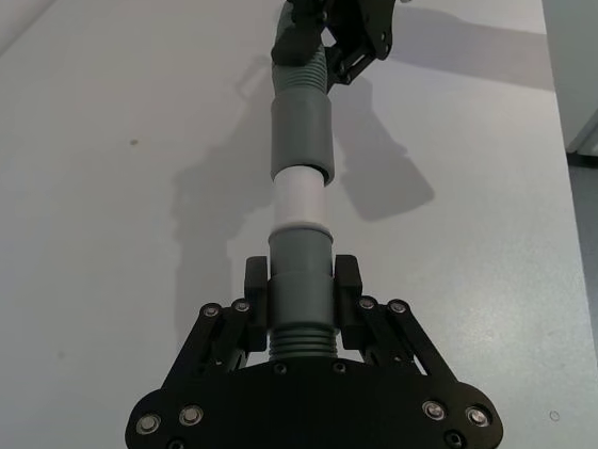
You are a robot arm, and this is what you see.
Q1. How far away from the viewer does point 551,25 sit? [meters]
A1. Close to 1.002m.

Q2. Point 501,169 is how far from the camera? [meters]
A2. About 0.293m from the camera.

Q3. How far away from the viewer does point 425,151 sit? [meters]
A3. Around 0.298m.

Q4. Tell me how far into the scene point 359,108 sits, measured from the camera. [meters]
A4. Close to 0.317m.

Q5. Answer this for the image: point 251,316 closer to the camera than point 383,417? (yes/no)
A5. No

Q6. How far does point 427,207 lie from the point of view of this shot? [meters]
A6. Roughly 0.275m.

